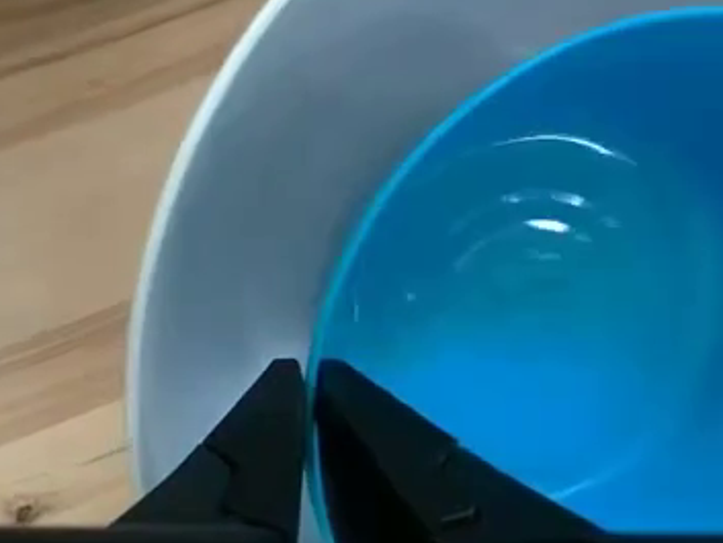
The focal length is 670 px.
The actual distance between point [683, 298] and point [199, 480] is close to 12cm.
Depth comparison of point [347, 386] and point [455, 201]: the farther is point [455, 201].
The vector from point [33, 414] to point [455, 201] has a length of 9cm.
